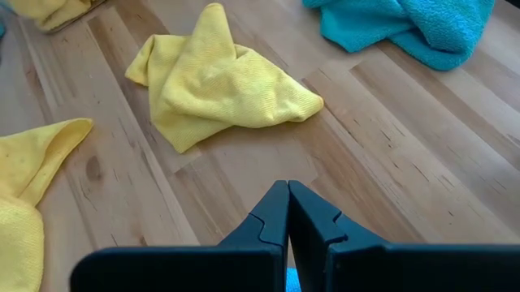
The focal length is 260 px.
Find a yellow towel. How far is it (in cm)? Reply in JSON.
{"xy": [219, 88], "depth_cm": 25.9}
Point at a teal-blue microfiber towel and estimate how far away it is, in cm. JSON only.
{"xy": [434, 27], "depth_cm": 25.5}
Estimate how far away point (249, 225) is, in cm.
6.7
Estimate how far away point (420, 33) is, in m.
0.273
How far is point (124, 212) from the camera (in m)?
0.264
